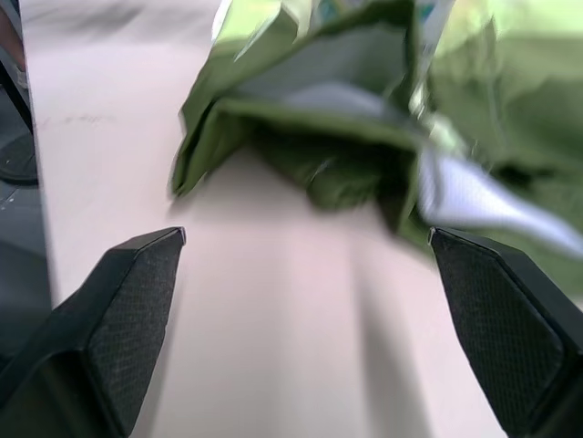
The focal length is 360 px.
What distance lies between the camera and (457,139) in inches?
7.62

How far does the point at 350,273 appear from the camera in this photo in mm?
151

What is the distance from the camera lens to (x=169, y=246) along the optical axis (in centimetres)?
9.2

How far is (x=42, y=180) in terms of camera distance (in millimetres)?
186

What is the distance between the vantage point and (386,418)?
111 mm

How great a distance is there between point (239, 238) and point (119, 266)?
9.5 centimetres

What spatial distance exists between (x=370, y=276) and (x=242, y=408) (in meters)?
0.07

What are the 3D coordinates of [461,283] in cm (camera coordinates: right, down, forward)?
(4.2, 1.6, 8.6)

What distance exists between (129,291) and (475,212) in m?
0.14

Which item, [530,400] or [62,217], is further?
[62,217]

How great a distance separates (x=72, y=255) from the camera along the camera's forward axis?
151 millimetres

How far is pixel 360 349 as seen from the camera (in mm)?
127

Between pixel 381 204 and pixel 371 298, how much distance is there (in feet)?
0.17

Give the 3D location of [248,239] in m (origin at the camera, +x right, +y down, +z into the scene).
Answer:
(-0.017, 0.009, 0.164)

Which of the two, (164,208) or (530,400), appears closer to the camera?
(530,400)

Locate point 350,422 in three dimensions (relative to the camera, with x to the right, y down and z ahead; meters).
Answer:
(0.020, 0.063, 0.111)

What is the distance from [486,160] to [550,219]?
4.1cm

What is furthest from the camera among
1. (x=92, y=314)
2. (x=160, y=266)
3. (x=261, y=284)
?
(x=261, y=284)

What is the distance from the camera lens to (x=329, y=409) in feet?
0.37

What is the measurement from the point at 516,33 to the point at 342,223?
18.7cm

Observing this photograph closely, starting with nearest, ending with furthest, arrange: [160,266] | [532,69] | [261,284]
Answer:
[160,266] → [261,284] → [532,69]

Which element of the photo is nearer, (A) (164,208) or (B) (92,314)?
(B) (92,314)

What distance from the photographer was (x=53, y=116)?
0.23 metres
